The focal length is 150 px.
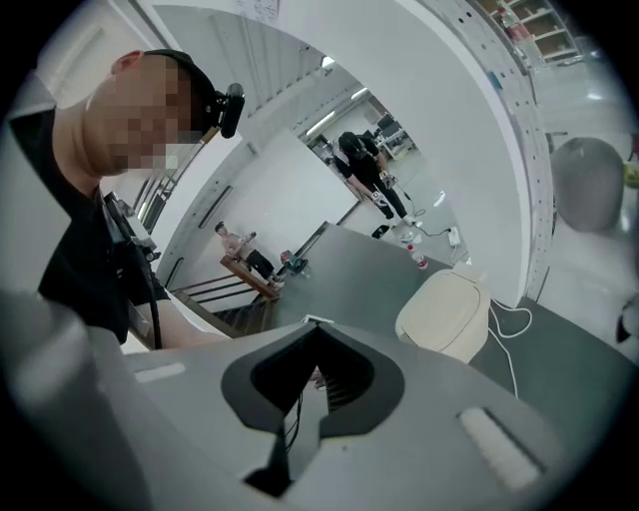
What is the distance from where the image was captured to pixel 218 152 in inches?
80.78

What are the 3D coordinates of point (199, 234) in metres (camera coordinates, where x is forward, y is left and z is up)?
(3.129, 2.997, 0.386)

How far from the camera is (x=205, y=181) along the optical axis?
6.996 feet

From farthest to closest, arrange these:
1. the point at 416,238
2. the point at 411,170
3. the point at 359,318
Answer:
the point at 411,170 → the point at 416,238 → the point at 359,318

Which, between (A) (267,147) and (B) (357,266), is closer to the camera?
(B) (357,266)

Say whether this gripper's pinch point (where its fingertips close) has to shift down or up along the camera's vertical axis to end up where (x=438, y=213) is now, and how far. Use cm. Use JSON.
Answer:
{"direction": "up", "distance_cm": 49.4}

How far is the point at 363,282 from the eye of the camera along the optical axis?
1.322 metres

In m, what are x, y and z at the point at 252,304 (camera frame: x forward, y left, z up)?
(2.819, 1.394, -1.129)

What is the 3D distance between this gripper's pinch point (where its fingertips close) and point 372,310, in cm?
107.9

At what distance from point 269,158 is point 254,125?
1.197 meters

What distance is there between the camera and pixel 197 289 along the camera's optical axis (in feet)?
9.342

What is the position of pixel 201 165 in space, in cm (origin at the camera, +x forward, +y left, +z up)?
(203.4, 210.0, 148.9)

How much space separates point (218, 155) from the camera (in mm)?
2068

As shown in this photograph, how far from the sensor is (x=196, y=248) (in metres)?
3.155

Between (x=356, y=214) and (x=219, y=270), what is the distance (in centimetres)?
388.4

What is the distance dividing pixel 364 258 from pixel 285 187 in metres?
2.885

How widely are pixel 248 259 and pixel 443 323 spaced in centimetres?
323.4

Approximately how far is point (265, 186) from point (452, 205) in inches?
148.74

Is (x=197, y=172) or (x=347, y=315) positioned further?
(x=197, y=172)

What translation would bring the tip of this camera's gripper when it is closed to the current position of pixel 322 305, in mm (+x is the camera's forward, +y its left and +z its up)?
(1471, -34, -559)

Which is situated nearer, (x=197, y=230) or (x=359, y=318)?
(x=359, y=318)

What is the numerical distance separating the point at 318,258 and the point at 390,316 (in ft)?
6.109

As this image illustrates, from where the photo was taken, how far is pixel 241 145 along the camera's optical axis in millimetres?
2219

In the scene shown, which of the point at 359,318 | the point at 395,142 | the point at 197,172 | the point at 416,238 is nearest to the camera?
the point at 359,318

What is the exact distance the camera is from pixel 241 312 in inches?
101.50

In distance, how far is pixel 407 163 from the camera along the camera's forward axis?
3.262 meters

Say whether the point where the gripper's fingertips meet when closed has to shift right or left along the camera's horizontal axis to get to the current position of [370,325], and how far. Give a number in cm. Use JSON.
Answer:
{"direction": "right", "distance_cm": 35.4}
